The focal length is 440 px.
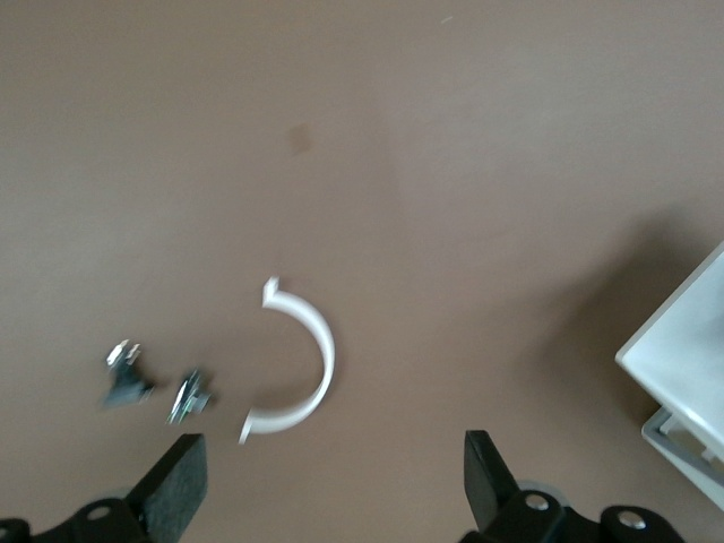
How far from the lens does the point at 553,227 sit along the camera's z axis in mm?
529

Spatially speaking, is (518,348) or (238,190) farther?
(518,348)

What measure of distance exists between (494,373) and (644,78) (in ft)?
1.293

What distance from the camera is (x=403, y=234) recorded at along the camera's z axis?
52.1 cm

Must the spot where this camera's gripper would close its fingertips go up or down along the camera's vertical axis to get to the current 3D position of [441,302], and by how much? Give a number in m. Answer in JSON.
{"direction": "up", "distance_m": 0.030}

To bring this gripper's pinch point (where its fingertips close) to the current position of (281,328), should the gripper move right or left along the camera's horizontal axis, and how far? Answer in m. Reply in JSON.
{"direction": "left", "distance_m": 0.091}

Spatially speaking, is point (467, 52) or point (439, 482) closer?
point (467, 52)

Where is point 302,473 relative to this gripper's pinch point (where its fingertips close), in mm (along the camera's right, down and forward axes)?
(-69, 187, 387)

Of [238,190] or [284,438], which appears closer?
[238,190]

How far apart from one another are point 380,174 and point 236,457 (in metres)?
0.390

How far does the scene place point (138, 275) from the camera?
513 millimetres

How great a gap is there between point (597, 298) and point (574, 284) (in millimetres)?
36

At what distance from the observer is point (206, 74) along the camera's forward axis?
488mm

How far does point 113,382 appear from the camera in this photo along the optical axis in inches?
20.71

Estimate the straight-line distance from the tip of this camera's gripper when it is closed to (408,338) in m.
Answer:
0.379

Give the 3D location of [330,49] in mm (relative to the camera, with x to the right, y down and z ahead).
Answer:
(-39, -256, 491)

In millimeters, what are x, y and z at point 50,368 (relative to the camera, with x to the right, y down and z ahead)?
(-378, 110, 521)

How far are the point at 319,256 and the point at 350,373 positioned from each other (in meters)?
0.149

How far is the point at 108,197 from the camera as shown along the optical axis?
0.500 metres

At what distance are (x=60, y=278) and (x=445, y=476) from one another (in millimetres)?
528

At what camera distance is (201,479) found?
0.147 m

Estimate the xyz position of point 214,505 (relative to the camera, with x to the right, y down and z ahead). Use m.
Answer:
(-0.192, 0.290, 0.551)

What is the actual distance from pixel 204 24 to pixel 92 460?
0.535 meters

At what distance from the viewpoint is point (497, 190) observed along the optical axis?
52.0cm

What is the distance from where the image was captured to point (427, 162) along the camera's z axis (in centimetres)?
51.2
